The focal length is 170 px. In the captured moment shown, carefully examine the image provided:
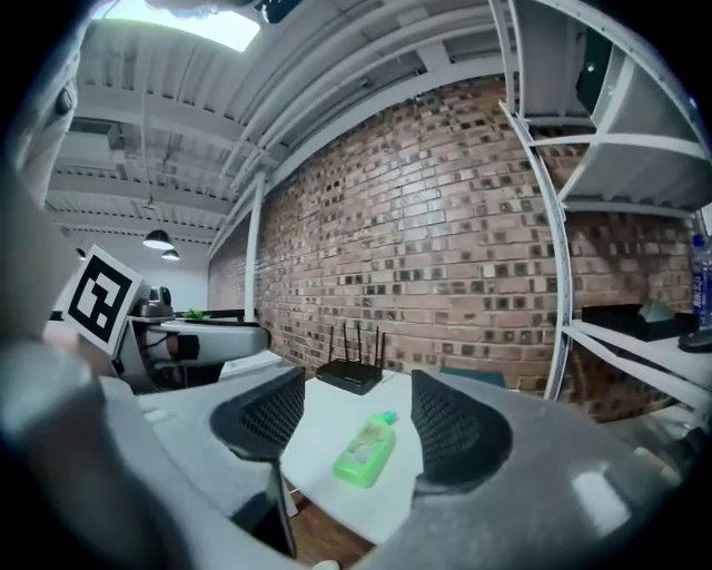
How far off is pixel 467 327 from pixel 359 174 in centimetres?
101.4

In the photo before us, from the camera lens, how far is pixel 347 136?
1020mm

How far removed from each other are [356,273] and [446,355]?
0.590 meters

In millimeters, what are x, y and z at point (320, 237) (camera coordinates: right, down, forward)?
(-245, -325, 1101)

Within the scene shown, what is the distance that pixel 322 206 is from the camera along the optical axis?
3.670ft

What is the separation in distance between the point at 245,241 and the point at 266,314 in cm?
128.1

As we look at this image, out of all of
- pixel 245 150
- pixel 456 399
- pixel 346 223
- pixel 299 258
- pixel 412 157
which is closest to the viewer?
pixel 456 399

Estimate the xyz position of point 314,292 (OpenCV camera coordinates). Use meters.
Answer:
(-0.289, 0.045, 1.110)

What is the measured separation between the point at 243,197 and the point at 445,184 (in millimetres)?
2504

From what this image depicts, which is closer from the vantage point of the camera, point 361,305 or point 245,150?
point 361,305

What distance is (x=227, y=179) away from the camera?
1713mm

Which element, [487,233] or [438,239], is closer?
[487,233]

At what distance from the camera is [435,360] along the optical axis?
0.636 m

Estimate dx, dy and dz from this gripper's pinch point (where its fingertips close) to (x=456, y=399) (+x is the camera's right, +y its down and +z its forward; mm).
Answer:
(49, -5, -49)

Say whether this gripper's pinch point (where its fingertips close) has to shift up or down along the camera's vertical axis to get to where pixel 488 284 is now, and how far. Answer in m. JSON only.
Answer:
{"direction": "up", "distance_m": 0.057}

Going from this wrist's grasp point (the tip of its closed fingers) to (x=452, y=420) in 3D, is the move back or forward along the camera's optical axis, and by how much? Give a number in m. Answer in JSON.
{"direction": "back", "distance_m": 0.051}

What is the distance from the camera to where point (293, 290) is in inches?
49.64

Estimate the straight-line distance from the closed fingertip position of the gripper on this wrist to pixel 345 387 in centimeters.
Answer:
59.4

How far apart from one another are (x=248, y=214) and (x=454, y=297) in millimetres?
2763

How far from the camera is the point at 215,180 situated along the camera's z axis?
1965mm

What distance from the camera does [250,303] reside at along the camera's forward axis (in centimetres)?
147.3

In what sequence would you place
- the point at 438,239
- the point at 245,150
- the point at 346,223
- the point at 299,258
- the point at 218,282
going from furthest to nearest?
the point at 218,282
the point at 245,150
the point at 299,258
the point at 346,223
the point at 438,239

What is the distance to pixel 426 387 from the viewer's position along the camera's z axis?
0.080 meters

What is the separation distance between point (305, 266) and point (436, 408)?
120.7 centimetres

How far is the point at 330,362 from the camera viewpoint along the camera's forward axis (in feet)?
2.496

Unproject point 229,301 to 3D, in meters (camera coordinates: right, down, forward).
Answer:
(-2.176, 0.267, 2.465)

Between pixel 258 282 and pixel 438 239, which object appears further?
pixel 258 282
